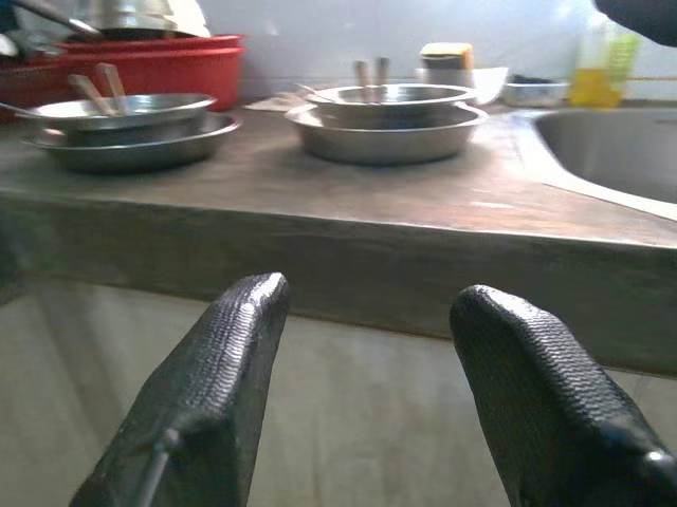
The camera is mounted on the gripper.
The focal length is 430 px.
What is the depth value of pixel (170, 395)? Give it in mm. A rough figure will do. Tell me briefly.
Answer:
Maybe 59 millimetres.
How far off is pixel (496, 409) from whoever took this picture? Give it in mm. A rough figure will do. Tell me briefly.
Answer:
Approximately 79 millimetres.
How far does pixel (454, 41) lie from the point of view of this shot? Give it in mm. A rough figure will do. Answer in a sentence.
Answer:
The depth is 690 millimetres.
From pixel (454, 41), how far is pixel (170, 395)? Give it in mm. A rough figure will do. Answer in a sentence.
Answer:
I get 754 millimetres.
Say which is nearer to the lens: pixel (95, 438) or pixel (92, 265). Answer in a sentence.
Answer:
Pixel (92, 265) is the nearer one.
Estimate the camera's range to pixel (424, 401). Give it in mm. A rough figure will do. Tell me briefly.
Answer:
333 millimetres, roughly.
